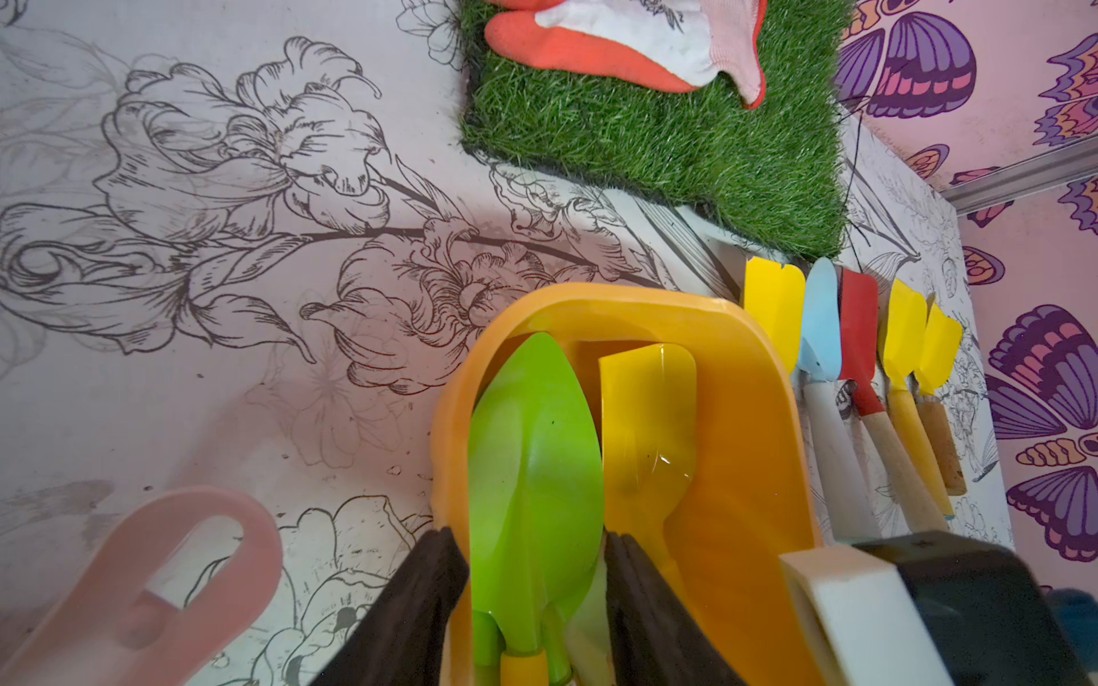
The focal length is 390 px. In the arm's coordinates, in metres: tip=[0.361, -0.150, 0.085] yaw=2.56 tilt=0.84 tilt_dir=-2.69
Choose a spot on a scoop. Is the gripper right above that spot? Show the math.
Scoop: pixel (535, 461)
Where the gripper would land: (494, 533)
Error right in the image ~ 0.013 m
Error up in the image ~ 0.019 m
Image right, in the arm's axes = (cos(yaw), sin(yaw)) = (cos(2.56), sin(2.56)) = (-0.836, 0.549)
Image up, in the arm's axes = (-sin(yaw), cos(yaw)) = (-0.549, -0.836)
Move = error right * image right + error up * image up = 0.013 * (-0.836, 0.549) + 0.019 * (-0.549, -0.836) = (-0.021, -0.009) m
Goal = tip + move = (0.361, -0.150) + (-0.021, -0.009) = (0.340, -0.159) m
Length of the move = sqrt((-0.021)**2 + (-0.009)**2) = 0.023 m
Lined up (within 0.02 m)? 0.023 >= 0.02, so no
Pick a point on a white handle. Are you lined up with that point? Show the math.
White handle: pixel (825, 410)
Where the gripper would land: (494, 533)
Error right in the image ~ 0.278 m
Error up in the image ~ 0.040 m
Image right, in the arm's axes = (cos(yaw), sin(yaw)) = (cos(2.56), sin(2.56)) = (-0.836, 0.549)
Image up, in the arm's axes = (-sin(yaw), cos(yaw)) = (-0.549, -0.836)
Move = error right * image right + error up * image up = 0.278 * (-0.836, 0.549) + 0.040 * (-0.549, -0.836) = (-0.254, 0.119) m
Goal = tip + move = (0.361, -0.150) + (-0.254, 0.119) = (0.107, -0.031) m
Length of the move = sqrt((-0.254)**2 + 0.119**2) = 0.280 m
Lined up (within 0.02 m)? 0.280 >= 0.02, so no
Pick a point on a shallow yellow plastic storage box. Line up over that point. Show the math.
Shallow yellow plastic storage box: pixel (741, 518)
Where the gripper would land: (494, 533)
Error right in the image ~ 0.123 m
Error up in the image ~ -0.009 m, after correcting for the viewing angle (in raw pixels, the point is above the landing spot)
Image right, in the arm's axes = (cos(yaw), sin(yaw)) = (cos(2.56), sin(2.56)) = (-0.836, 0.549)
Image up, in the arm's axes = (-sin(yaw), cos(yaw)) = (-0.549, -0.836)
Move = error right * image right + error up * image up = 0.123 * (-0.836, 0.549) + (-0.009) * (-0.549, -0.836) = (-0.098, 0.075) m
Goal = tip + move = (0.361, -0.150) + (-0.098, 0.075) = (0.263, -0.075) m
Length of the move = sqrt((-0.098)**2 + 0.075**2) = 0.123 m
Lined up already (within 0.02 m)? 0.123 >= 0.02, so no
